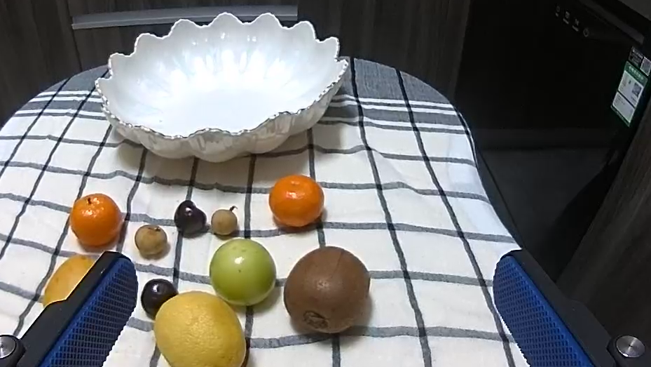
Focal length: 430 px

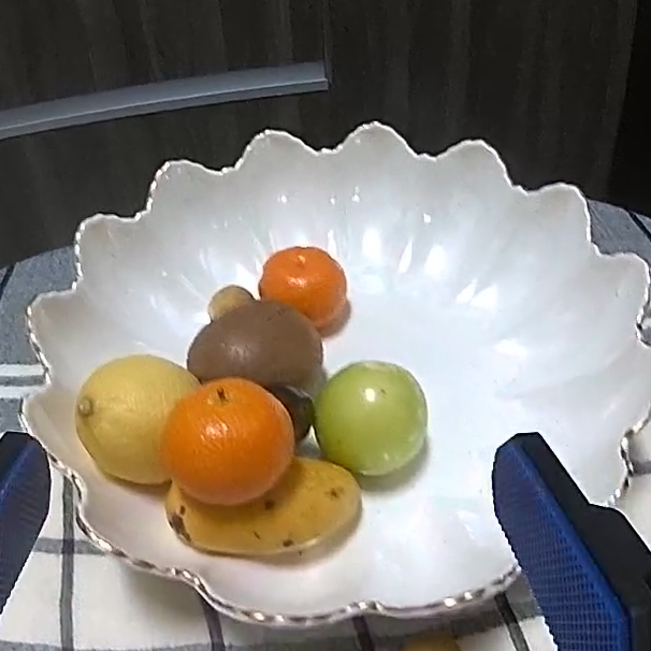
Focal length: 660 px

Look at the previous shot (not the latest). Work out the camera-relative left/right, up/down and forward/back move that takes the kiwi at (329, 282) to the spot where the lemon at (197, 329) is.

Left by 0.078 m, then down by 0.019 m, then back by 0.038 m

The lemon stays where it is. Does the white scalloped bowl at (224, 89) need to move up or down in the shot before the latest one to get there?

Down

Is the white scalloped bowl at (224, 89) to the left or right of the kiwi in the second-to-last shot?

Left

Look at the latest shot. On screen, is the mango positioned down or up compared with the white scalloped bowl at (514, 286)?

Down

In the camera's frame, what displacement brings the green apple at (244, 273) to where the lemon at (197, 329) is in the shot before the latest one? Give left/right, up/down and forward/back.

Left by 0.020 m, then down by 0.019 m, then back by 0.054 m

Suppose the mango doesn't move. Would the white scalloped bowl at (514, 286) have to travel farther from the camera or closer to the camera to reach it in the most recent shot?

Closer

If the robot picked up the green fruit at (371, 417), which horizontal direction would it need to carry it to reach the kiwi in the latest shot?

Left

